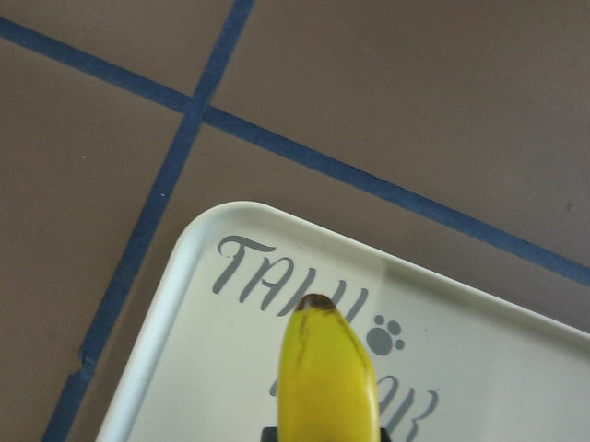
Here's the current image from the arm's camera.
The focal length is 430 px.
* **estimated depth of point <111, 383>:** 0.199m.
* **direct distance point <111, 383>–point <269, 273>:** 0.089m.
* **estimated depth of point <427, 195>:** 0.227m.
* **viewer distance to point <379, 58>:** 0.232m.
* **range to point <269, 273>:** 0.211m.
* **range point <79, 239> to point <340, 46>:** 0.166m.
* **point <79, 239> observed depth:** 0.204m.
